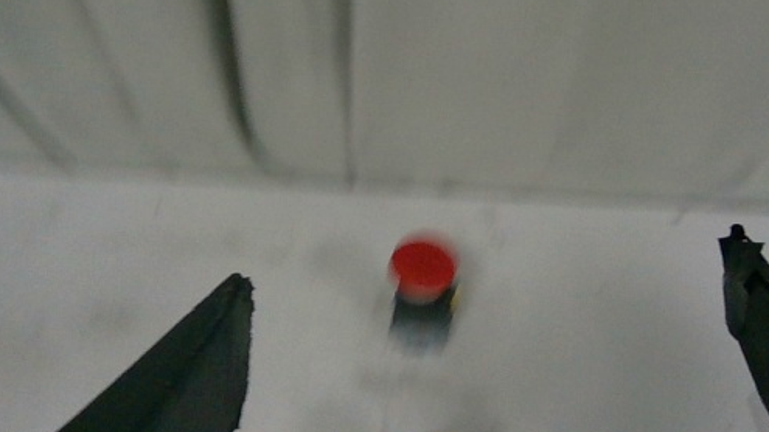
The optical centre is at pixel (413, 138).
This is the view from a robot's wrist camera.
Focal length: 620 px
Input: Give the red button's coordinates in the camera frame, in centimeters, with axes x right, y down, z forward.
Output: [0.6, 6.8, 33.5]
